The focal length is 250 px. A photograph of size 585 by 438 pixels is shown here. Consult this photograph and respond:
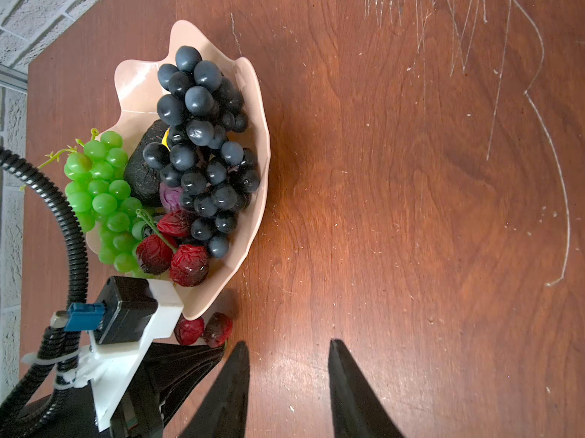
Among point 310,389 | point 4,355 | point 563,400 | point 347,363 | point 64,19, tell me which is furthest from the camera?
point 4,355

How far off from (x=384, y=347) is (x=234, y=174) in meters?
0.174

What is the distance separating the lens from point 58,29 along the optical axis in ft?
1.574

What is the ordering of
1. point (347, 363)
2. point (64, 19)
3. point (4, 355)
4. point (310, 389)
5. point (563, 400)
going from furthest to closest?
point (4, 355) → point (64, 19) → point (310, 389) → point (563, 400) → point (347, 363)

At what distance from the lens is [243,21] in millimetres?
269

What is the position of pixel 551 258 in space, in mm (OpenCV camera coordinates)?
(157, 22, 153)

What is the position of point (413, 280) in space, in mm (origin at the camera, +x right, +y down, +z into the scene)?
(90, 43, 187)

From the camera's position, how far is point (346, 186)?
0.695 ft

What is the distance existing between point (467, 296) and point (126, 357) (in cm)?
23.7

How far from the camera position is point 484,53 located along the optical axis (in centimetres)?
17.0

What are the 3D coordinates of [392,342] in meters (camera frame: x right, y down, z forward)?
(0.076, 0.089, 0.193)

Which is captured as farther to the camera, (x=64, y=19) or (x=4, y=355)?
(x=4, y=355)

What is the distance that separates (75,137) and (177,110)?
1.423 feet

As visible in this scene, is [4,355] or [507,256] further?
[4,355]

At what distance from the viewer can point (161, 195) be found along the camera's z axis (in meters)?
0.230

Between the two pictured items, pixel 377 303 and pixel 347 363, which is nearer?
pixel 347 363

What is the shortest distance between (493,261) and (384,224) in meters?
0.072

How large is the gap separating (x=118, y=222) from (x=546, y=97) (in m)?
0.342

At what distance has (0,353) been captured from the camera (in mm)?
561

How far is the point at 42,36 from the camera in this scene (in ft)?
1.627

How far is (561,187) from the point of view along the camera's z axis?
0.152m

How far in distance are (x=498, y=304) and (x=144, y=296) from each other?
0.774 feet

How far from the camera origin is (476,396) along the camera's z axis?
16.9 cm
